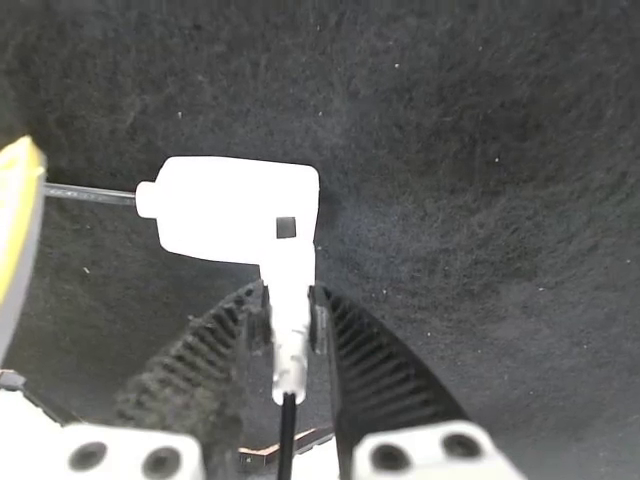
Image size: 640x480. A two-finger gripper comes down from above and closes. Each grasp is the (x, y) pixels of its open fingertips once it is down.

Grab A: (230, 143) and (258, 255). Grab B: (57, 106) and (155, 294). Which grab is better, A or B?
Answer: A

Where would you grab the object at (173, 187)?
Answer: [[224, 133], [237, 264]]

